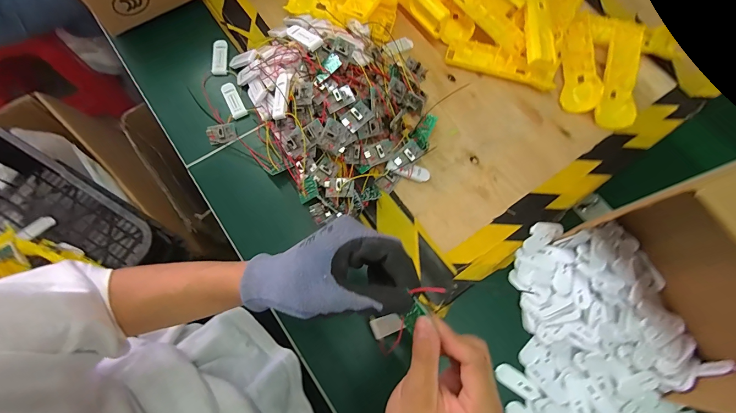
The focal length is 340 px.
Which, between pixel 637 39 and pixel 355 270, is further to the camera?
pixel 637 39

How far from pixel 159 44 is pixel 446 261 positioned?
555 millimetres

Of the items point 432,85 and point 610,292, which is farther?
point 432,85

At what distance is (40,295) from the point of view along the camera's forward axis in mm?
270

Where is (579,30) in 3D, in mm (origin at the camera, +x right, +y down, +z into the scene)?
(310, -259, 494)

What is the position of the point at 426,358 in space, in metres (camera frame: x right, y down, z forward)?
(0.043, 0.113, 0.250)

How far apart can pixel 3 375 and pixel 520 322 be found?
1.556 ft

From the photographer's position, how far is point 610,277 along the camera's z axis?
1.258 feet

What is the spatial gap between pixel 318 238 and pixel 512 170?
0.311m

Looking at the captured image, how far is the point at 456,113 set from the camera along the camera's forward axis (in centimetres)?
48.0

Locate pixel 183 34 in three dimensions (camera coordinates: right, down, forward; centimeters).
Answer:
(-30.1, -28.0, 54.9)

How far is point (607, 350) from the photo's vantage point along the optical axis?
37.2 centimetres

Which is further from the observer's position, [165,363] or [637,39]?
[637,39]

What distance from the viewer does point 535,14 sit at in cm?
48.3

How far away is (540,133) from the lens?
1.553ft

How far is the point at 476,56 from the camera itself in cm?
49.3

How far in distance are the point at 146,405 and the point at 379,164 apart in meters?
0.397

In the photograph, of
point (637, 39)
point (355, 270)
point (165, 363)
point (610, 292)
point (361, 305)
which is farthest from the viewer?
point (637, 39)

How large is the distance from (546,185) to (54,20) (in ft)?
3.746

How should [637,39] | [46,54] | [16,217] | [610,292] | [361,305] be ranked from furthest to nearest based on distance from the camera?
1. [46,54]
2. [16,217]
3. [637,39]
4. [610,292]
5. [361,305]

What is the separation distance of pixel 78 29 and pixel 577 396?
130.9 centimetres

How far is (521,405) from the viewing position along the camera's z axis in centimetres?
38.0

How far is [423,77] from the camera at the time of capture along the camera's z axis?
19.40 inches
